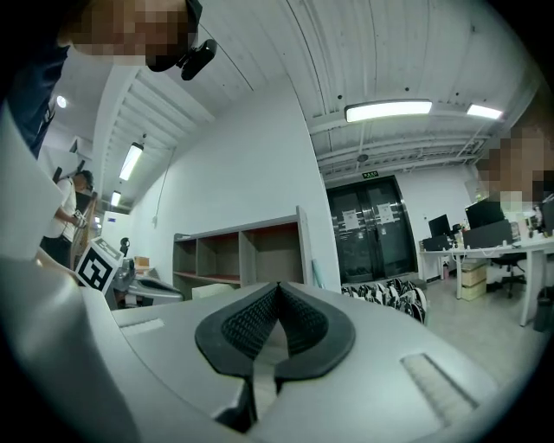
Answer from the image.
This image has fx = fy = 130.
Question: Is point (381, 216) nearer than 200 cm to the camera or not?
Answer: no

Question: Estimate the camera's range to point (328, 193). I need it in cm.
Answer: About 322.8 cm from the camera.

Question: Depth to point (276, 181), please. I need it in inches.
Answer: Its depth is about 26.4 in.

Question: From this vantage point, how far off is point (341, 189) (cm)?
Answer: Roughly 311.2 cm.

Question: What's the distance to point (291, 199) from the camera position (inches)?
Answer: Its depth is about 24.1 in.

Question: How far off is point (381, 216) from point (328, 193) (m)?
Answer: Around 1.413 m, point to point.

